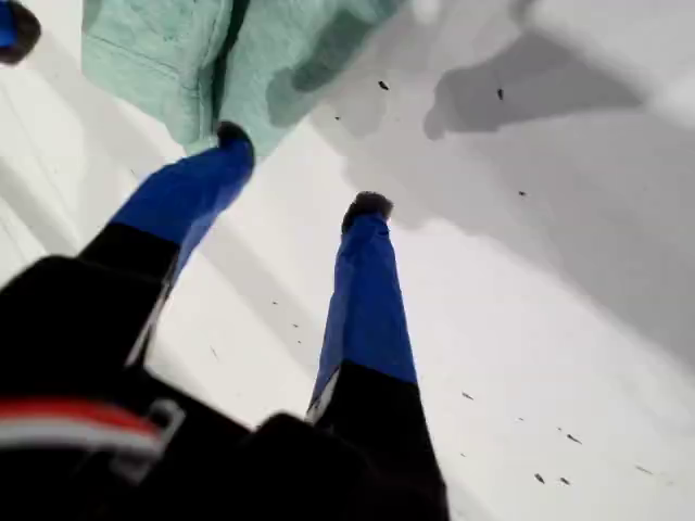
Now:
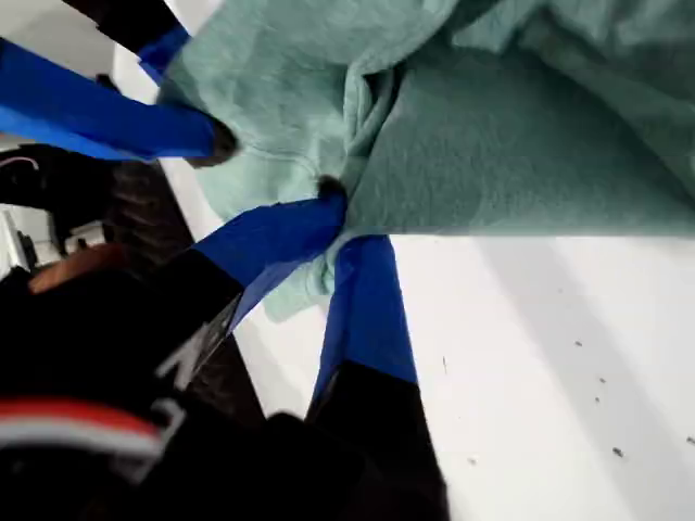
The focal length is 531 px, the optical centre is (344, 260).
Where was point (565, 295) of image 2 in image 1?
[240, 254]
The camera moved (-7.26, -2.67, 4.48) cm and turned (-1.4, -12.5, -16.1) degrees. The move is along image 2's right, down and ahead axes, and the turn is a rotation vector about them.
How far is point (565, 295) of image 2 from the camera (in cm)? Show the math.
Same point in image 1: (240, 254)
Lens distortion: small
Without the rotation = (240, 254) rotated by (1.4, 12.5, 16.1) degrees = (363, 229)
Disparity in x = 363 − 565 = -202 px
Pixels from centre = 363 − 344 = 19 px
Depth = (focal length × move right − pixels from centre × move ahead) ÷ disparity = (531 × (-7.26) − 19 × 4.48) ÷ (-202) = (-3855.06 − 85.12) ÷ (-202) = -3940.18 ÷ (-202) = 19.5 cm
